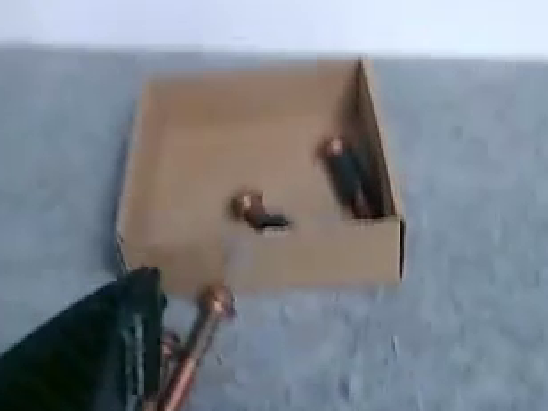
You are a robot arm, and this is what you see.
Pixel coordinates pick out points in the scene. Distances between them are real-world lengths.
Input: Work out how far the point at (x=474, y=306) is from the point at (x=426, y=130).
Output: roughly 12.9 cm
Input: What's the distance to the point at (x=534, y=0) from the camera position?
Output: roughly 56.8 cm
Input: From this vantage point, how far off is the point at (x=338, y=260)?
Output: roughly 41.7 cm
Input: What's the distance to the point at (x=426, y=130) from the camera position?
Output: roughly 49.5 cm
